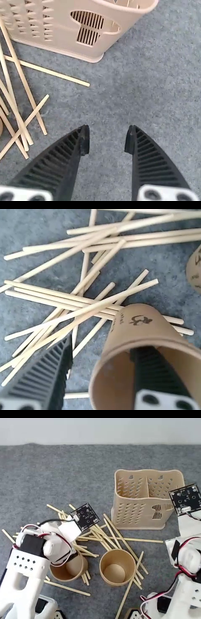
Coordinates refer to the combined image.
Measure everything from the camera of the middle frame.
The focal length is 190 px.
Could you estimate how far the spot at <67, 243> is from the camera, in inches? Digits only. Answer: 7.6
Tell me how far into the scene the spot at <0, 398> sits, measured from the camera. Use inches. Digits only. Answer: 2.9
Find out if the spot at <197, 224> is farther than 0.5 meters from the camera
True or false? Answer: false
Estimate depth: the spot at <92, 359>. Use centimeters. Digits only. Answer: 21.9
